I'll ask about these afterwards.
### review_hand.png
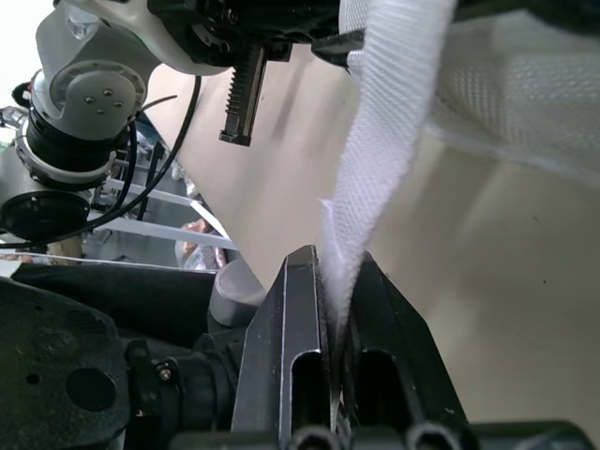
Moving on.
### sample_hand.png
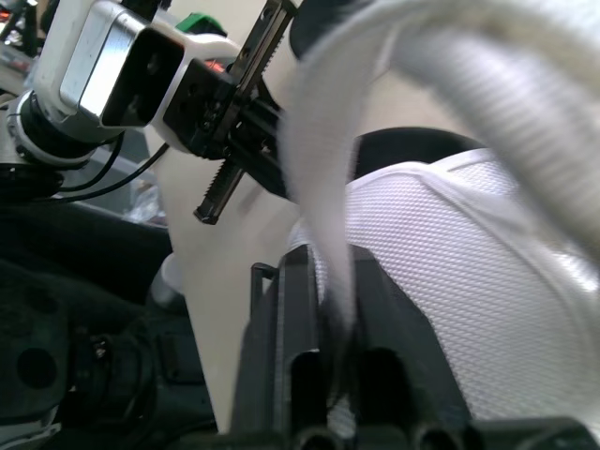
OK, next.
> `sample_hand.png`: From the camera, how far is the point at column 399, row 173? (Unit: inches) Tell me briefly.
Depth: 4.5 inches.
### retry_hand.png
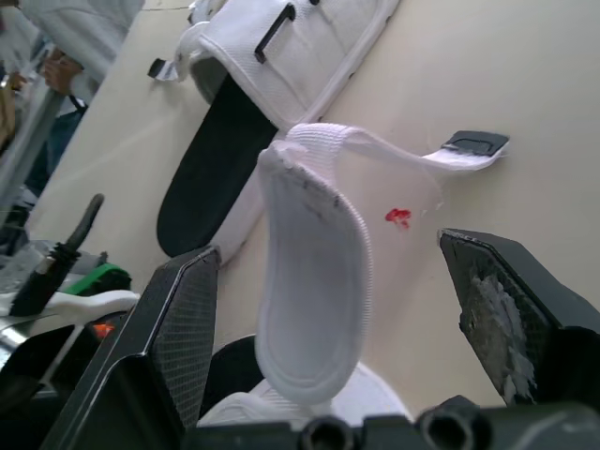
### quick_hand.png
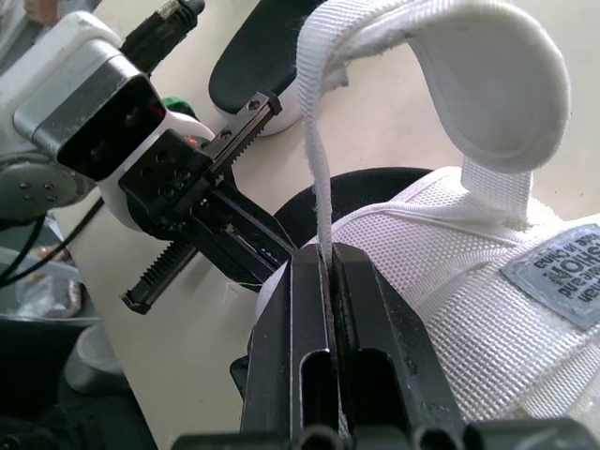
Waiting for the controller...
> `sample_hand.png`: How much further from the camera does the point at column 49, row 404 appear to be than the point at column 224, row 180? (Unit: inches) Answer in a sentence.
That's about 2.1 inches.
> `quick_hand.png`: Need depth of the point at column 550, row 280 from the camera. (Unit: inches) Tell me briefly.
Somewhere near 3.4 inches.
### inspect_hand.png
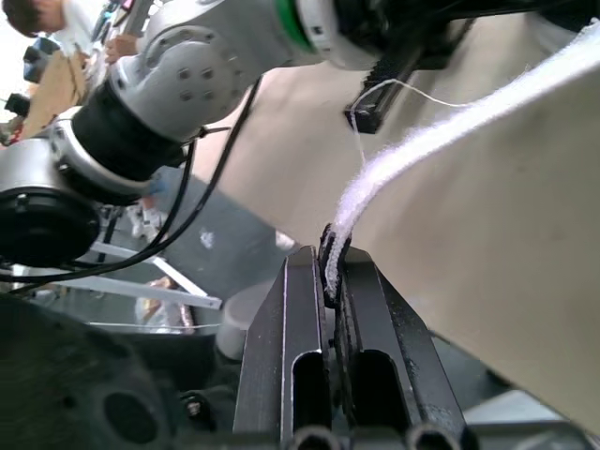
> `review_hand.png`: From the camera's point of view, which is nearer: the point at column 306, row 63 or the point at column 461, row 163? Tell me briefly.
the point at column 461, row 163
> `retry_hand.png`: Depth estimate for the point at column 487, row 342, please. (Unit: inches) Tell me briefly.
3.0 inches.
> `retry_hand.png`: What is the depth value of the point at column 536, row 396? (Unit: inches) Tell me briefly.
Estimated at 2.5 inches.
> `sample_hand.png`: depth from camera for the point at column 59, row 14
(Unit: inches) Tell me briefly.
Roughly 5.4 inches from the viewpoint.
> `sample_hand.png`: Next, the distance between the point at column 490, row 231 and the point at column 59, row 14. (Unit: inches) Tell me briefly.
Somewhere around 6.6 inches.
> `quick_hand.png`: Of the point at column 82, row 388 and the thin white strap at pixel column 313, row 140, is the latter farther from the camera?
No
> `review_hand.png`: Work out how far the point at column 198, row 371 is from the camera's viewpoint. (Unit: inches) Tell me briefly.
Maybe 11.6 inches.
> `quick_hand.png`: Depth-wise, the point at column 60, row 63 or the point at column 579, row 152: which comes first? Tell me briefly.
Looks like the point at column 60, row 63.
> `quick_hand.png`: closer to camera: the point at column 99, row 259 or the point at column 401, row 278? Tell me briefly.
the point at column 401, row 278
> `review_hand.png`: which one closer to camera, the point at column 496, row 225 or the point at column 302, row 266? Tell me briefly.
The point at column 302, row 266, I think.
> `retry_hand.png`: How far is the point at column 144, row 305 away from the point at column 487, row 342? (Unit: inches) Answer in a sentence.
I'd say 2.8 inches.
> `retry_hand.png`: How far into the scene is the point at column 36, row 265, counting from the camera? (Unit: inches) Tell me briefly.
6.3 inches.
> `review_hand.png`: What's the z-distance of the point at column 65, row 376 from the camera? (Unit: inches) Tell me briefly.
Roughly 8.5 inches from the viewpoint.
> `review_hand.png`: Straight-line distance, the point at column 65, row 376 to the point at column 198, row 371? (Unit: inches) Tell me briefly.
Roughly 4.0 inches in a straight line.
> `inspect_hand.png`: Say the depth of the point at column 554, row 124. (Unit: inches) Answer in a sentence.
I'd estimate 4.9 inches.
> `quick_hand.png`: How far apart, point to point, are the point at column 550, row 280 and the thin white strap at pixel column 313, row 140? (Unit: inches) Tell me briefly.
roughly 2.6 inches
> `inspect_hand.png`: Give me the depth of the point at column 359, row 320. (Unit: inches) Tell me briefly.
Roughly 2.6 inches.
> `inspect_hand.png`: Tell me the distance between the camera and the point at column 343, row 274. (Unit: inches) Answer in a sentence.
I'd say 3.1 inches.
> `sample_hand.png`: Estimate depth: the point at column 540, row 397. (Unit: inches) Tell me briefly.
Somewhere near 2.9 inches.
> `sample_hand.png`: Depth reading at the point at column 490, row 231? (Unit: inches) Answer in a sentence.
It's roughly 3.4 inches from the lens.
